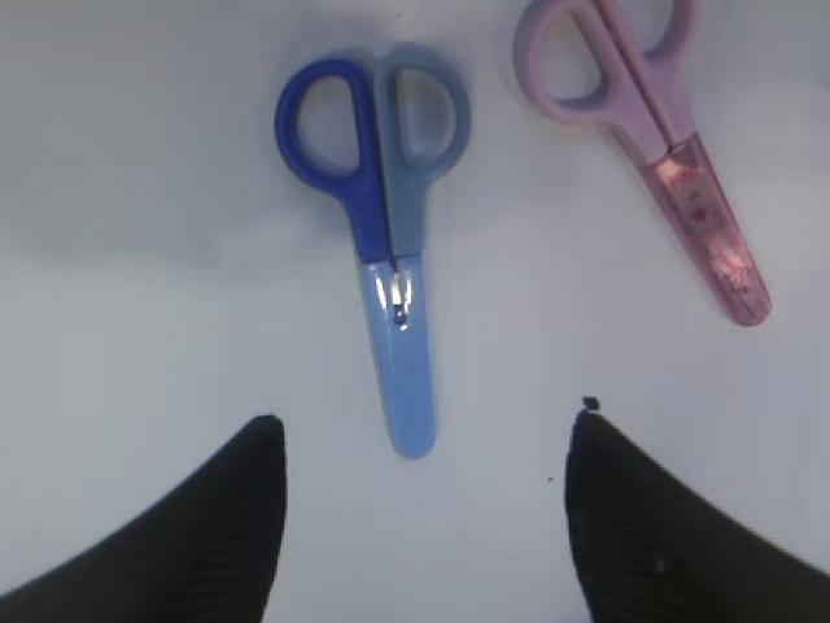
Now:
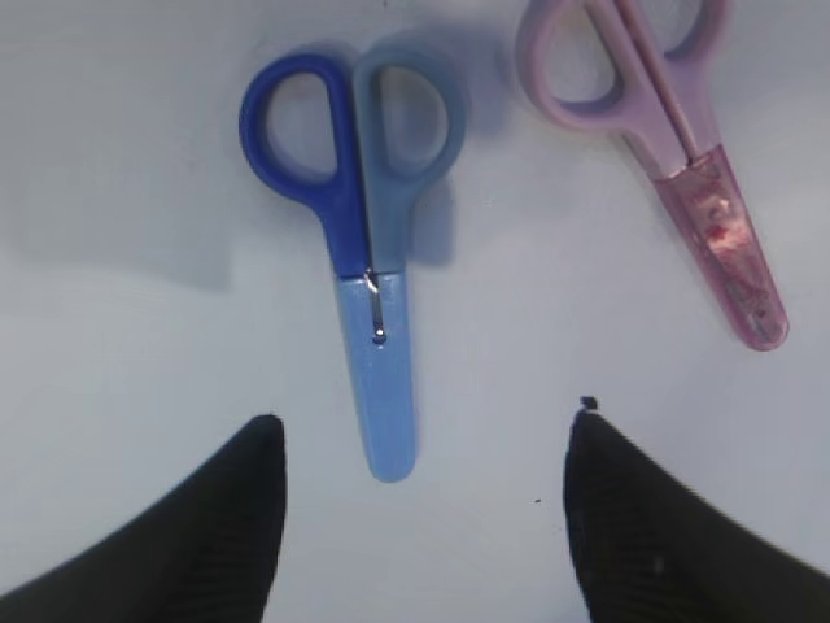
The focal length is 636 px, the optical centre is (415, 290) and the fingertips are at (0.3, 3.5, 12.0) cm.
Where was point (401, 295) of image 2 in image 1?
[418, 278]
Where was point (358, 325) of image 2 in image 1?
[380, 307]
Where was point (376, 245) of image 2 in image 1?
[395, 231]
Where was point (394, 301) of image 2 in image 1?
[413, 284]
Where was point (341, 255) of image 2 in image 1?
[364, 240]
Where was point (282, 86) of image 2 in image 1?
[311, 88]
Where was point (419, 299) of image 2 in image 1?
[433, 284]
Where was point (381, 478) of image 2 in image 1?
[403, 454]
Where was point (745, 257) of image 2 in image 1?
[725, 237]
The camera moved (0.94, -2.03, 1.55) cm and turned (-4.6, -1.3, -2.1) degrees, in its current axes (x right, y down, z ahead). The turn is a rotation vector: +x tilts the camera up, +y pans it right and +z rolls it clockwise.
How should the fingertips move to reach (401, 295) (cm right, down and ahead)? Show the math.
Same point in image 1: (418, 278)
Lens distortion: small
Corrected for the turn = (418, 278) rotated by (4.6, 1.3, 2.1) degrees = (434, 227)
Shift in y = 227 − 295 = -68 px
Pixels from centre = 227 − 290 = -63 px
Depth = (focal length × move down − pixels from centre × move ahead) / shift = (636 × (-2.03) − (-63) × 1.55) / (-68) = (-1291.08 − (-97.65)) / (-68) = -1193.43 / (-68) = 17.6 cm
Right of the camera = (x − centre x) × depth / focal length = (401 − 415) × 17.6 / 636 = -0.4 cm
Down from the camera = (y − centre y) × depth / focal length = (295 − 290) × 17.6 / 636 = 0.1 cm
From the fingertips = (right, down, depth) − fingertips = (-0.4, 0.1, 17.6) − (0.3, 3.5, 12.0) = (-0.7, -3.4, 5.6) cm
Between the fingers? no
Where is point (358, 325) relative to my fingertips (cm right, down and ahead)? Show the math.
Same point in image 1: (380, 307)
Lens distortion: small
Corrected for the turn = (380, 307) rotated by (4.6, 1.3, 2.1) degrees = (395, 255)
Shift in y = 255 − 325 = -70 px
Pixels from centre = 255 − 290 = -35 px
Depth = (focal length × move down − pixels from centre × move ahead) / shift = (636 × (-2.03) − (-35) × 1.55) / (-70) = (-1291.08 − (-54.25)) / (-70) = -1236.83 / (-70) = 17.7 cm
Right of the camera = (x − centre x) × depth / focal length = (358 − 415) × 17.7 / 636 = -1.6 cm
Down from the camera = (y − centre y) × depth / focal length = (325 − 290) × 17.7 / 636 = 1.0 cm
From the fingertips = (right, down, depth) − fingertips = (-1.6, 1.0, 17.7) − (0.3, 3.5, 12.0) = (-1.9, -2.5, 5.7) cm
Between the fingers? no
